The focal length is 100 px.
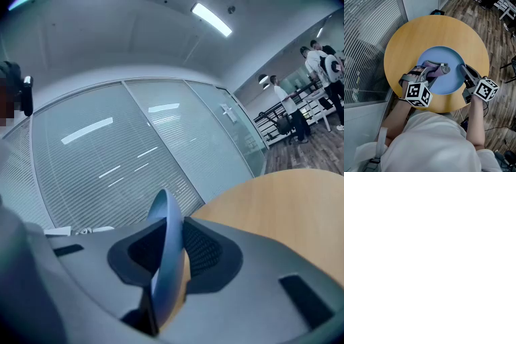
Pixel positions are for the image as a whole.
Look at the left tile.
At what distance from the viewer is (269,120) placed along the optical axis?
1795mm

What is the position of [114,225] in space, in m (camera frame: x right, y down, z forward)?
(-0.399, 0.366, 0.613)

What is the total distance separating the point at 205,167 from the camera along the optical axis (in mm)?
1041

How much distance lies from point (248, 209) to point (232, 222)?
3.91 inches

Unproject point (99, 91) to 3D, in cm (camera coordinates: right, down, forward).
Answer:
(-82.7, -89.1, 82.5)

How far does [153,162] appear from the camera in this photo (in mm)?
847

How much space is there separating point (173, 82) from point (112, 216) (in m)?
1.958

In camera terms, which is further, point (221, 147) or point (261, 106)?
point (261, 106)

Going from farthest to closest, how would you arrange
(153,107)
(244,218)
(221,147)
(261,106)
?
(261,106) → (221,147) → (153,107) → (244,218)

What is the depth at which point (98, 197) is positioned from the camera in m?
0.623

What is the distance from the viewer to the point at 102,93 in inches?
32.68

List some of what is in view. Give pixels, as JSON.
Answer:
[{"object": "plate", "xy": [166, 249]}]

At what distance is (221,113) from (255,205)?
181.0cm

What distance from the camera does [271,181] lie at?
16.41 inches

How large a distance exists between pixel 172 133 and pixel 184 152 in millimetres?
239

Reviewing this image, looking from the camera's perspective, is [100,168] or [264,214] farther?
[100,168]

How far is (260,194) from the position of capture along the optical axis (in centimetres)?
41.7

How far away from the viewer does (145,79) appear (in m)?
1.118
